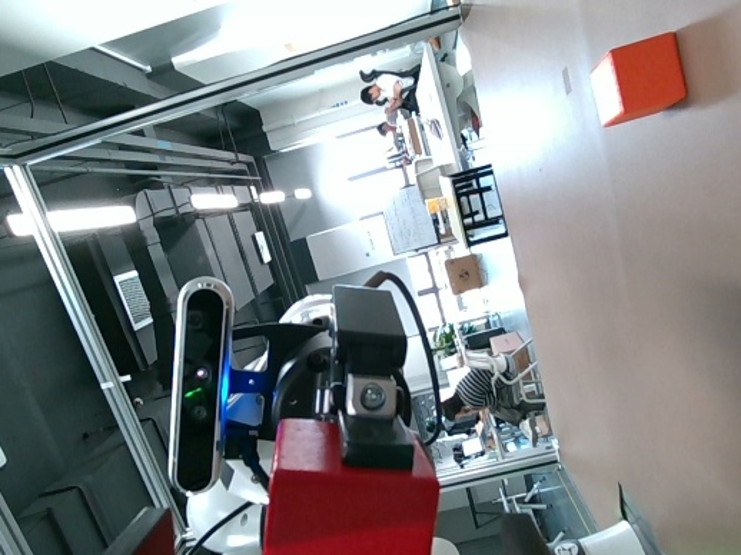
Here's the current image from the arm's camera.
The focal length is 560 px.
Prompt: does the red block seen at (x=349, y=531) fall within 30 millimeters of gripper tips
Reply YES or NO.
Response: NO

